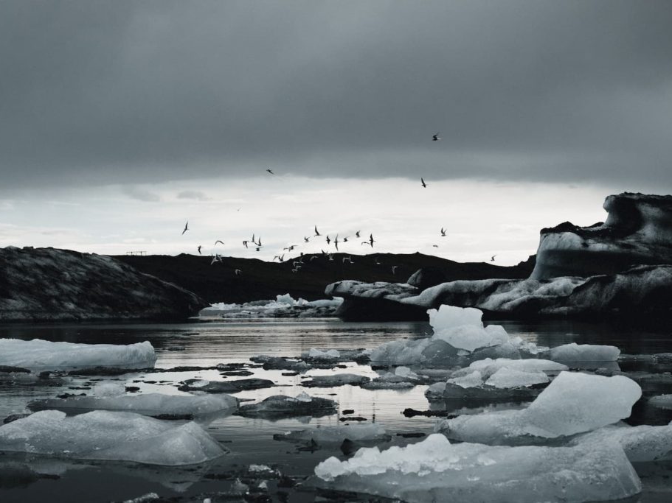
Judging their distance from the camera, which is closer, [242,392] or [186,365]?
[242,392]

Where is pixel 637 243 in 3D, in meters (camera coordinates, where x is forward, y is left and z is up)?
(43.57, -16.46, 0.44)

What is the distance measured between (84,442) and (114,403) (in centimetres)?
267

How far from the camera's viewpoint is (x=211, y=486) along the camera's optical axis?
21.8 ft

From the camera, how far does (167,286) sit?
64259mm

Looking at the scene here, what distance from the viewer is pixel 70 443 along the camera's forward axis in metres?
8.11

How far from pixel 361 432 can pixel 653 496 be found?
3179mm

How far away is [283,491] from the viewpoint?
649 centimetres

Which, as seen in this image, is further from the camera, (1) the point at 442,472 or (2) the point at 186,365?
(2) the point at 186,365

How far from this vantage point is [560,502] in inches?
244

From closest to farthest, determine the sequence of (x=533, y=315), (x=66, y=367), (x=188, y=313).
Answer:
(x=66, y=367) < (x=533, y=315) < (x=188, y=313)

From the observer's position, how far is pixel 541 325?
39767 mm

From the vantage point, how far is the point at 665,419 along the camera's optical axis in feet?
32.7

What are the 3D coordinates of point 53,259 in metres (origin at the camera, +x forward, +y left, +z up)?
(55.27, 19.75, -0.57)

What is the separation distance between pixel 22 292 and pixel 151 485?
157 ft

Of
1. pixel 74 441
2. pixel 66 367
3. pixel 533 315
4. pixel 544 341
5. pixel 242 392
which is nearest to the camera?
pixel 74 441

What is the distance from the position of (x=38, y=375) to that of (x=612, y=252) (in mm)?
35226

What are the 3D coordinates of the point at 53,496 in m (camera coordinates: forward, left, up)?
(6.40, 2.29, -1.98)

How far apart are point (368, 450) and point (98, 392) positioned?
663 cm

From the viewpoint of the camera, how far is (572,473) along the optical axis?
20.9ft

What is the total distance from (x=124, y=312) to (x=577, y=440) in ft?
169

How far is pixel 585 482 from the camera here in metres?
6.29

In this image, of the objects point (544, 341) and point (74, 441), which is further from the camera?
point (544, 341)
